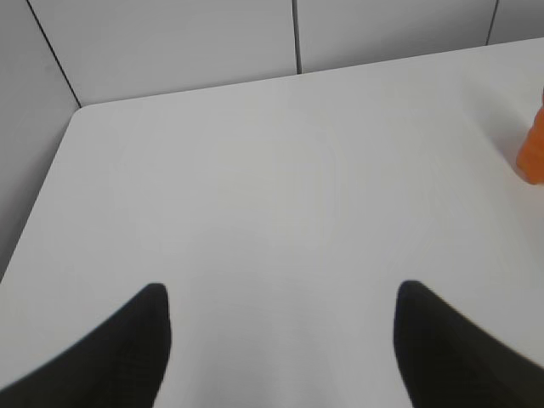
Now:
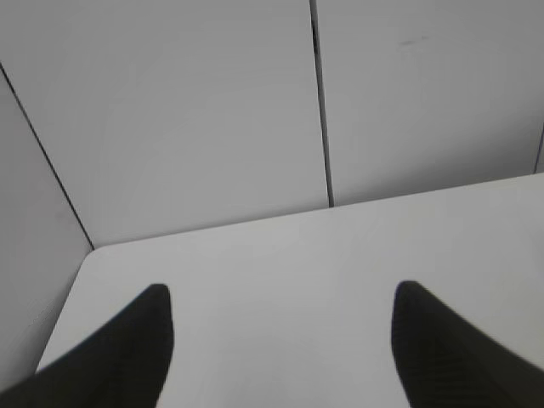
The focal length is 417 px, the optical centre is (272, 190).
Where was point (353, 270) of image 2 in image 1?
[314, 117]
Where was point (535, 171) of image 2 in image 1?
[487, 42]
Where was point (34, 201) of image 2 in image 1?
[23, 48]
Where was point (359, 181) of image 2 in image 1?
[326, 49]
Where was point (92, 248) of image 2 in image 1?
[78, 106]
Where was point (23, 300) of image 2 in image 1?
[21, 134]
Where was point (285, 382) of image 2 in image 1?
[252, 190]
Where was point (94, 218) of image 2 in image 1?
[79, 78]
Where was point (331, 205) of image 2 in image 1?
[298, 71]
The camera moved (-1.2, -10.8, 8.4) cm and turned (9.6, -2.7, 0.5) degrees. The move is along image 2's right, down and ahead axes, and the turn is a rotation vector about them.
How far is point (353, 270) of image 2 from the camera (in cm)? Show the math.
Match in image 1: (314, 117)
Lens distortion: small
Corrected for the turn = (314, 117) rotated by (-9.6, 2.7, -0.5) degrees = (333, 187)
Disparity in y = 187 - 270 = -83 px
Pixels from centre = 187 - 190 = -3 px
Depth = (focal length · move down - pixels from centre · move ahead) / disparity = (417 · (-10.8) - (-3) · 8.4) / (-83) = (-4503.6 - (-25.2)) / (-83) = -4478.4 / (-83) = 54.0 cm
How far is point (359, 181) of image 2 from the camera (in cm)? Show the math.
Match in image 1: (326, 49)
Lens distortion: small
Corrected for the turn = (326, 49) rotated by (-9.6, 2.7, -0.5) degrees = (343, 122)
Disparity in y = 122 - 181 = -59 px
Pixels from centre = 122 - 190 = -68 px
Depth = (focal length · move down - pixels from centre · move ahead) / disparity = (417 · (-10.8) - (-68) · 8.4) / (-59) = (-4503.6 - (-571.2)) / (-59) = -3932.4 / (-59) = 66.7 cm
